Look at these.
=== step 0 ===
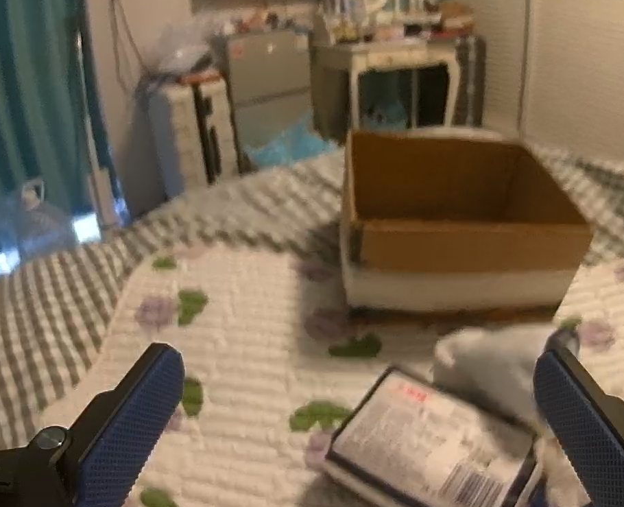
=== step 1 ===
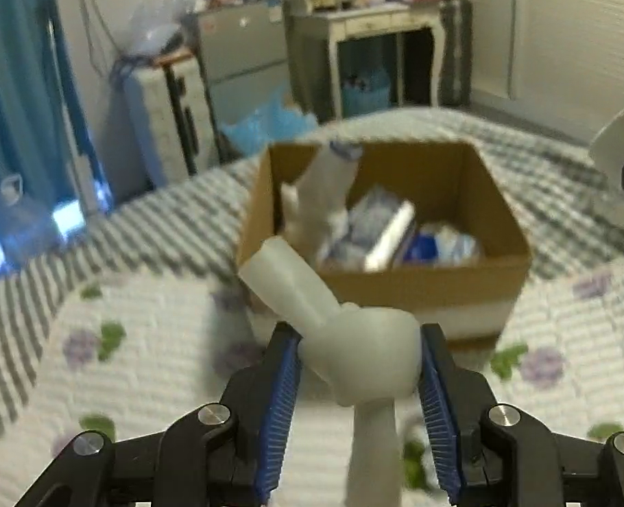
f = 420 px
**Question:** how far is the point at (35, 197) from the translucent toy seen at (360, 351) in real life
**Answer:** Roughly 219.5 centimetres.

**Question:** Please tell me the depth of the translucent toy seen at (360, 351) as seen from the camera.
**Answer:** Roughly 10.7 centimetres.

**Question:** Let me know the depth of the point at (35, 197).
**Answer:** Roughly 177.5 centimetres.

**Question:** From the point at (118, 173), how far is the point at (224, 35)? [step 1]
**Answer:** Roughly 88.6 centimetres.

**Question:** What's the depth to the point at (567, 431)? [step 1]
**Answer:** Roughly 27.5 centimetres.

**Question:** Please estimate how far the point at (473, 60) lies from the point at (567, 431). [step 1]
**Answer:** Roughly 267.6 centimetres.

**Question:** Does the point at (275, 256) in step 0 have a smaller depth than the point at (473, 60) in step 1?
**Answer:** Yes.

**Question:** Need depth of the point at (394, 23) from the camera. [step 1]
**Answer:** Roughly 187.9 centimetres.

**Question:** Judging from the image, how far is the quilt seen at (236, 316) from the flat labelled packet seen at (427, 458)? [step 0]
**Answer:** Roughly 21.3 centimetres.

